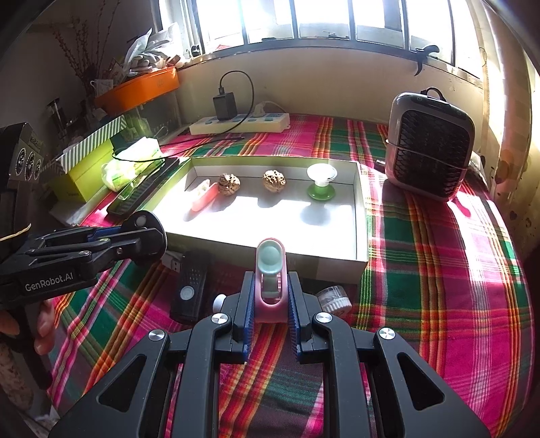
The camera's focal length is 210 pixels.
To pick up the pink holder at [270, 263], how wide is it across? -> My estimate is 17 mm.
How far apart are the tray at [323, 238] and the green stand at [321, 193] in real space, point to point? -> About 64 mm, straight-line.
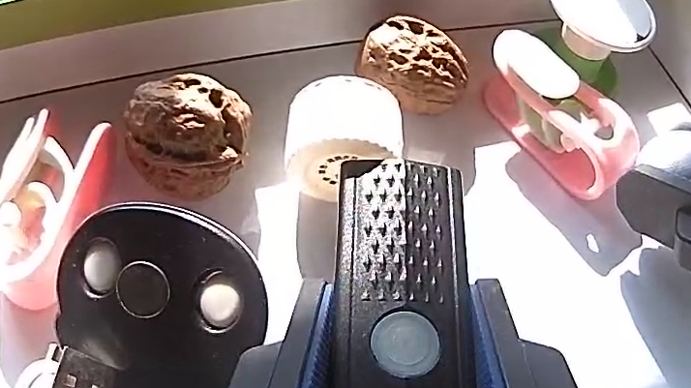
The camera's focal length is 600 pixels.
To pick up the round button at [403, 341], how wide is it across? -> My estimate is 13 mm.
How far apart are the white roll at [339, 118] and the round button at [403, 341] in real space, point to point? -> About 51 mm, straight-line.
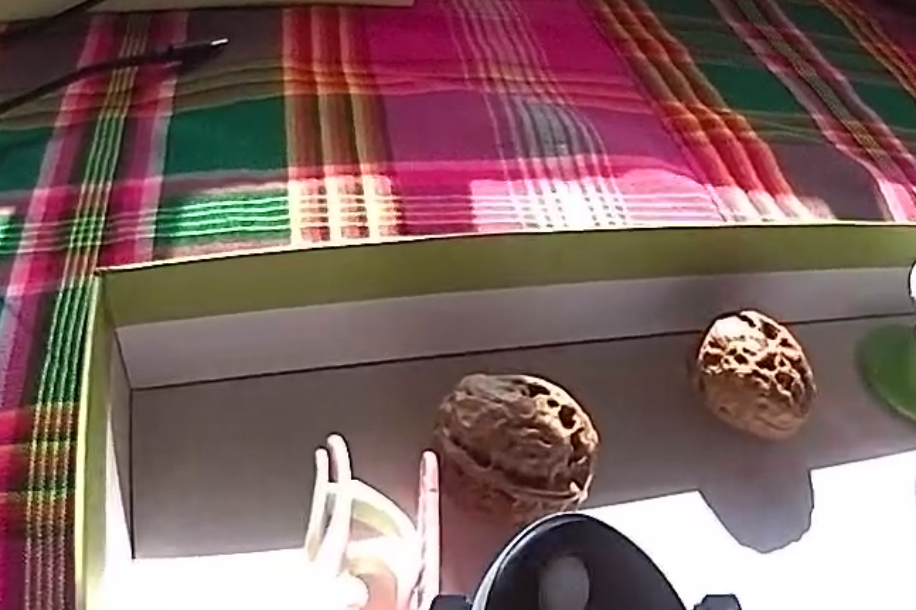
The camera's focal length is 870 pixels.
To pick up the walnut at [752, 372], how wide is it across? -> My estimate is 28 mm.
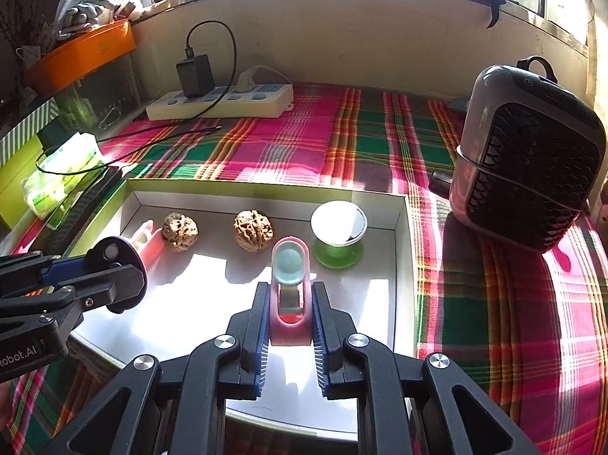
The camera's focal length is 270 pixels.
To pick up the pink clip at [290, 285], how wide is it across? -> My estimate is 17 mm.
